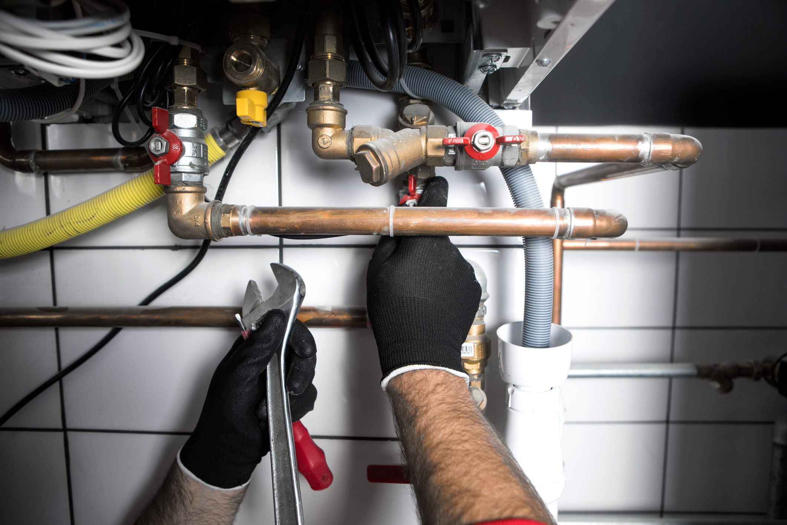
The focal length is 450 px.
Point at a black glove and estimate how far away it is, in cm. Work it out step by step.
Position in the image: (421, 298)
Edges: (415, 369), (432, 179)
Size in the image = sqrt((432 - 415)^2 + (369 - 179)^2) = 191 px
Real size: about 16.5 cm
Distance = focal length * real size / size in the image = 450 * 16.5 / 191 = 38.9 cm
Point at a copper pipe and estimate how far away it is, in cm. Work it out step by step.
Position in the image: (421, 220)
Edges: (223, 220), (626, 224)
Size in the image = sqrt((626 - 223)^2 + (224 - 220)^2) = 403 px
Real size: about 32.3 cm
Distance = focal length * real size / size in the image = 450 * 32.3 / 403 = 36.1 cm
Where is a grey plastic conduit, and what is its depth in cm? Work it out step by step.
Position in the image: (512, 179)
Edges: (418, 68), (548, 344)
Size in the image = sqrt((548 - 418)^2 + (344 - 68)^2) = 305 px
Real size: about 27.3 cm
Distance = focal length * real size / size in the image = 450 * 27.3 / 305 = 40.3 cm
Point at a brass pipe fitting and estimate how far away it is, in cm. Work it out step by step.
Position in the image: (477, 336)
Edges: (475, 386), (480, 265)
Size in the image = sqrt((480 - 475)^2 + (386 - 265)^2) = 121 px
Real size: about 12.0 cm
Distance = focal length * real size / size in the image = 450 * 12.0 / 121 = 44.6 cm
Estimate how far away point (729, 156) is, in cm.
49.5
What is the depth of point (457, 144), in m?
0.356
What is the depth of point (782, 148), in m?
0.493
